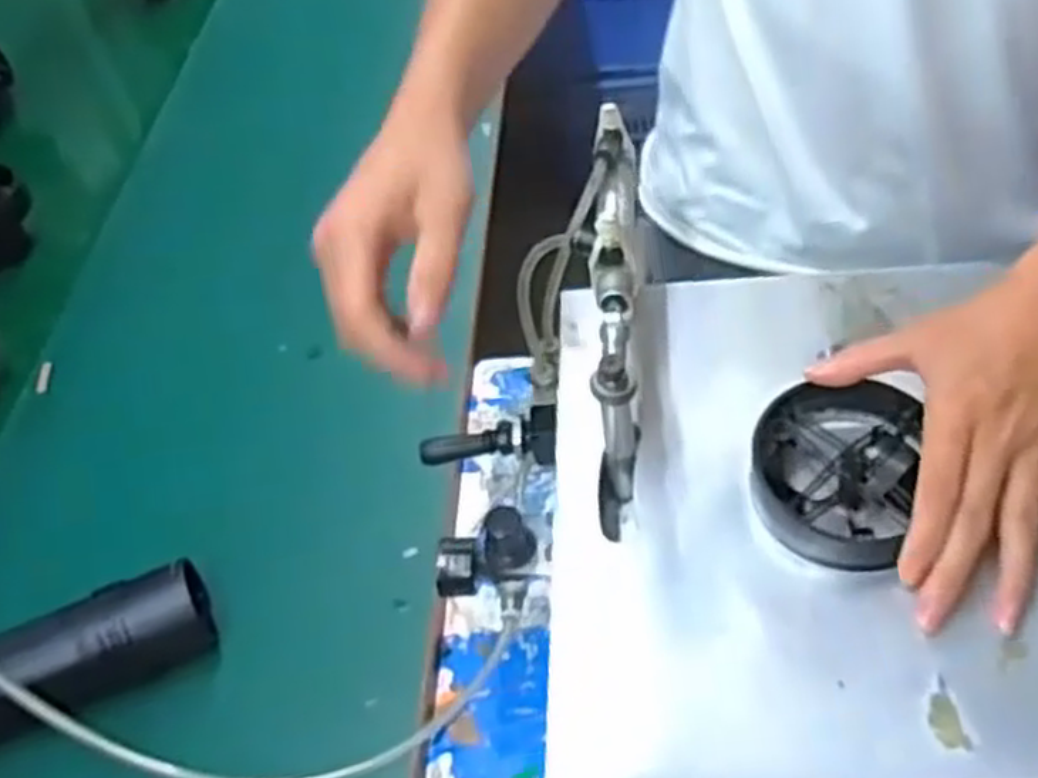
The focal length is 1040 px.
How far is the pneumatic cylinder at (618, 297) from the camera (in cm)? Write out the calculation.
Edge pixels: (615, 107), (612, 542)
Real span ~ 23.3 cm
Apparent span = sqrt((615 - 612)**2 + (542 - 107)**2) = 435 px
Depth = focal length * real span / apparent span = 1040 * 23.3 / 435 = 55.7 cm
